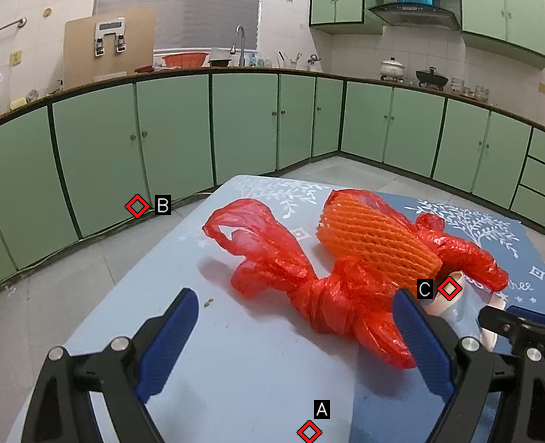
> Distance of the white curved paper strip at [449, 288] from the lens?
0.159 m
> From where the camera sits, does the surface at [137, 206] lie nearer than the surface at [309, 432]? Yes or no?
no
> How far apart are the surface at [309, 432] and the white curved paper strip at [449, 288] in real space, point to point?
0.144 m
